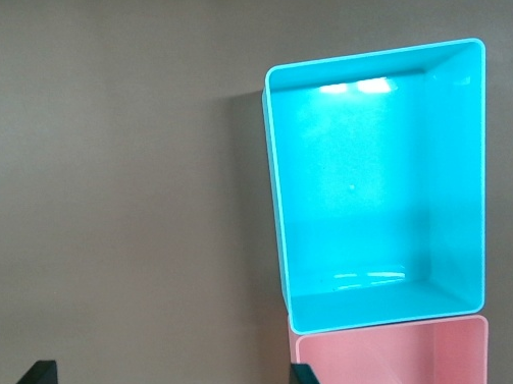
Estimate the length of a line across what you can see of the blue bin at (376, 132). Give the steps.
Physical span ≈ 31.3 cm
Opposite edges: (371, 53), (399, 321)
Span in the image = √((399 − 371)² + (321 − 53)²) = 269 px
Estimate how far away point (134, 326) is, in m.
0.584
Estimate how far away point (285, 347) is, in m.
0.588
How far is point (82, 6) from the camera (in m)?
0.499
